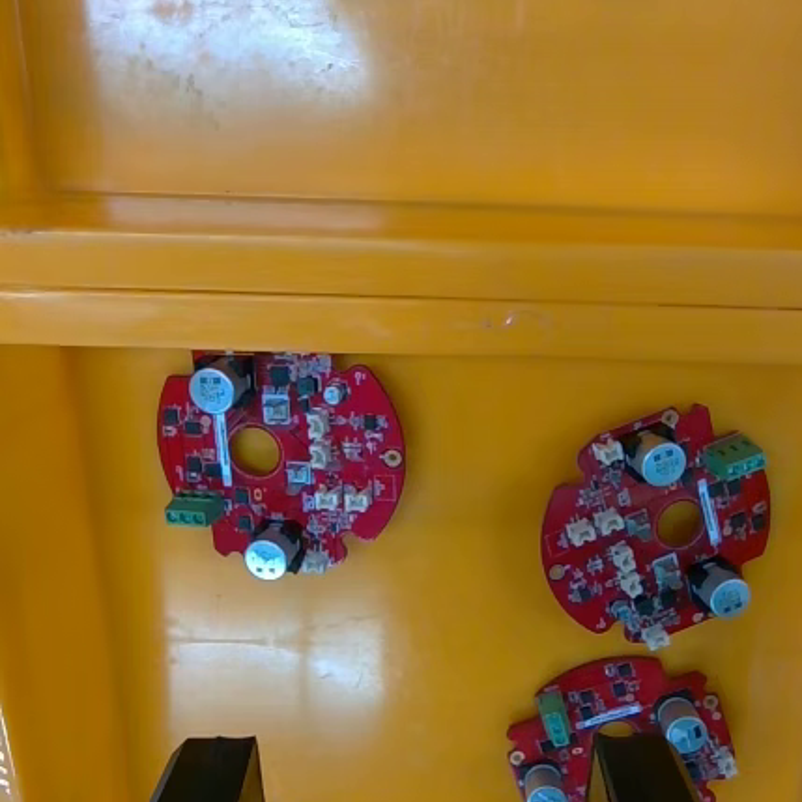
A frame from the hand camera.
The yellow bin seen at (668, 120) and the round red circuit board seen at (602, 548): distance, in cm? 14.8
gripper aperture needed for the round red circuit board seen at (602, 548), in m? 0.089
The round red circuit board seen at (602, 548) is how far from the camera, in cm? 26.9
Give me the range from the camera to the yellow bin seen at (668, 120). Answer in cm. 23.6
